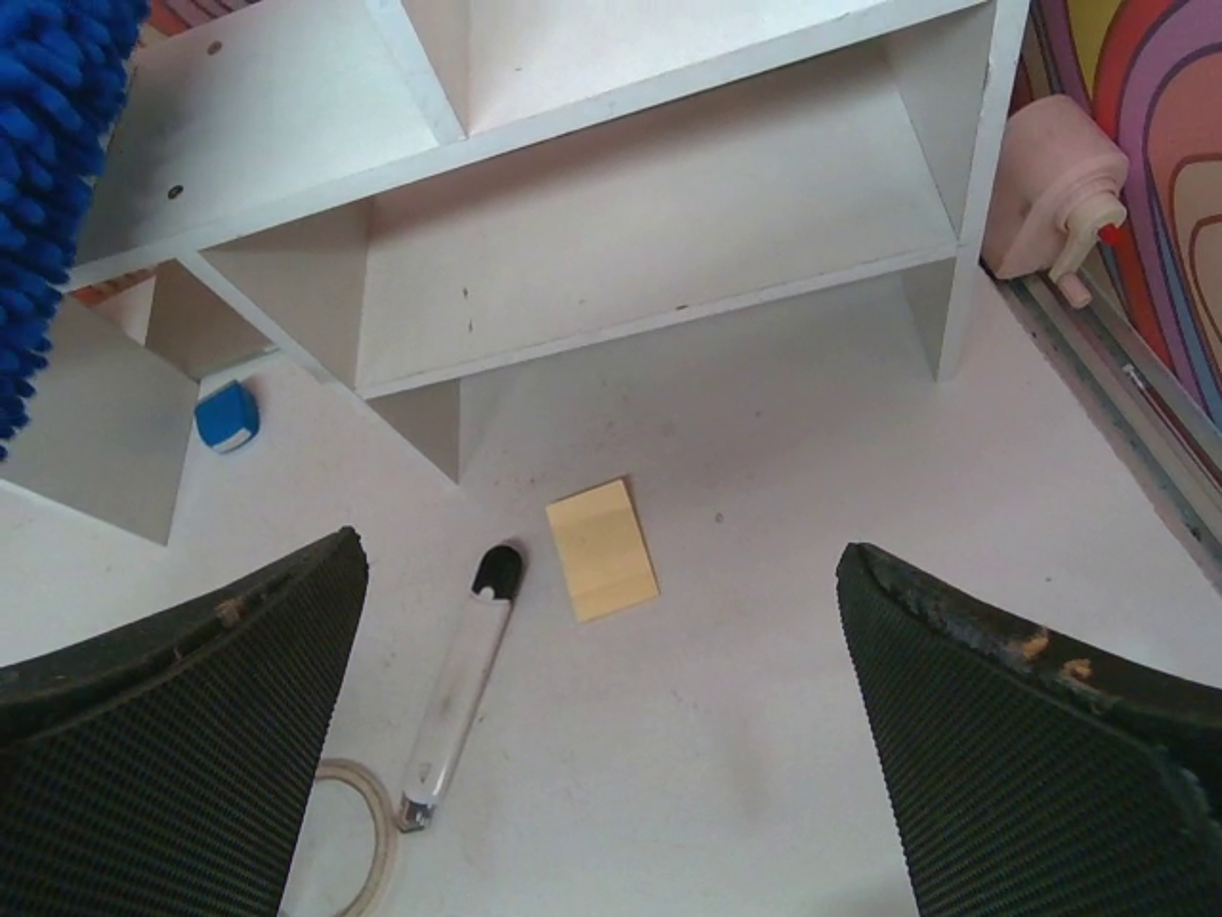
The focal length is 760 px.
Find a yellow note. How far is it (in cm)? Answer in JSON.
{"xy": [604, 558], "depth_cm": 45.3}
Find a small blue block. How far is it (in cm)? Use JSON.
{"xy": [226, 415], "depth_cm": 58.5}
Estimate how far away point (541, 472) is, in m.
0.499
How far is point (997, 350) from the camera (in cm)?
44.1
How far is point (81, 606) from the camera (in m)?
0.569
